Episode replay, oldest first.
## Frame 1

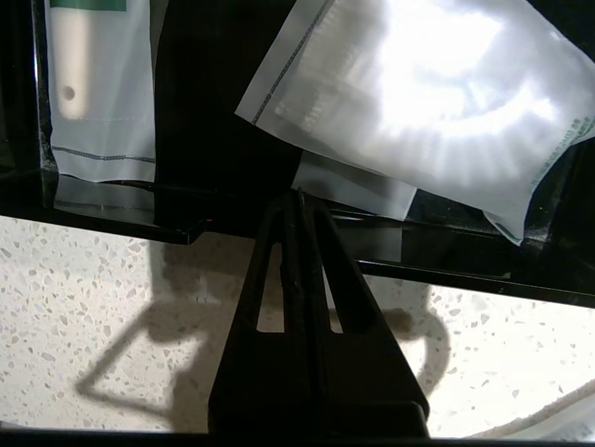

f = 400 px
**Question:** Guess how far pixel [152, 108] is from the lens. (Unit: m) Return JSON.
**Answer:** {"value_m": 0.150}

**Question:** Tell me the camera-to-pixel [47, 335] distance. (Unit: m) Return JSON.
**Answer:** {"value_m": 0.181}

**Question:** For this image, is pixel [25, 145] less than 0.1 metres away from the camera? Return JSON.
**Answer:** {"value": false}

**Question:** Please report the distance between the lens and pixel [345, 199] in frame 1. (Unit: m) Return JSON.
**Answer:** {"value_m": 0.149}

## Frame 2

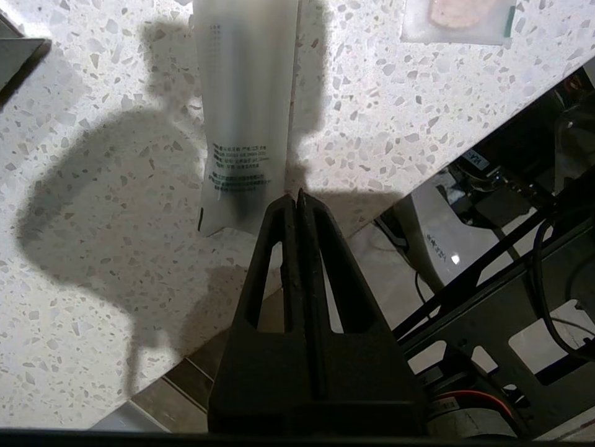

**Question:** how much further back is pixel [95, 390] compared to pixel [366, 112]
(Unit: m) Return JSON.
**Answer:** {"value_m": 0.038}

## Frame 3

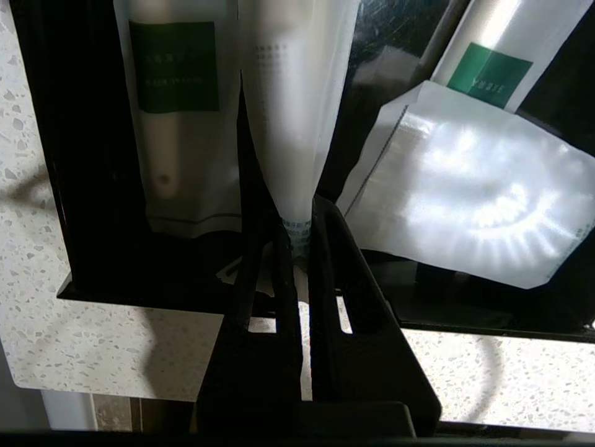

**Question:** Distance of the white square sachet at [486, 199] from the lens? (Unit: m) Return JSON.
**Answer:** {"value_m": 0.144}

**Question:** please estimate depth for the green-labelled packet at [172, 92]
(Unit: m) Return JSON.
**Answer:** {"value_m": 0.133}

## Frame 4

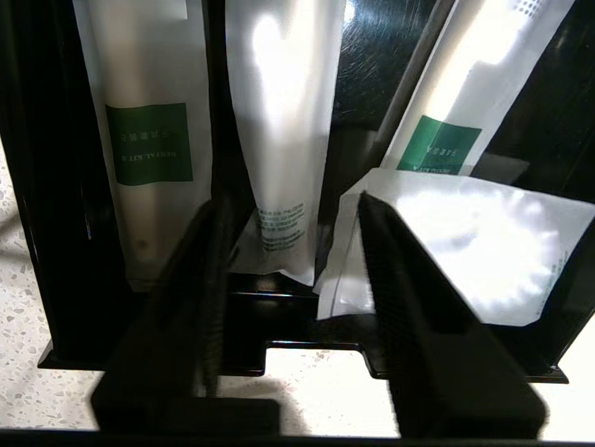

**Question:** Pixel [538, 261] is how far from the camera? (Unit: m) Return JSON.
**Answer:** {"value_m": 0.163}

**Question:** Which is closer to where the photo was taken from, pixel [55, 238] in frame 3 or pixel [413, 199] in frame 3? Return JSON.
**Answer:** {"value": "pixel [413, 199] in frame 3"}

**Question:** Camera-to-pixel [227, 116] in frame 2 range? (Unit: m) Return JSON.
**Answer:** {"value_m": 0.142}

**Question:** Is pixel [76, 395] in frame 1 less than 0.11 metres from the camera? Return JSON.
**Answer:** {"value": false}

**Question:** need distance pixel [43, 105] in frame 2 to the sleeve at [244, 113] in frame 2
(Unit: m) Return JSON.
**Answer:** {"value_m": 0.080}

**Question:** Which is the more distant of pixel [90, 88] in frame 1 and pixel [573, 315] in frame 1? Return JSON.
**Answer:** {"value": "pixel [573, 315] in frame 1"}

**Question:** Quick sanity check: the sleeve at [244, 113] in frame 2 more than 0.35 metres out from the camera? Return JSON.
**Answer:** {"value": false}

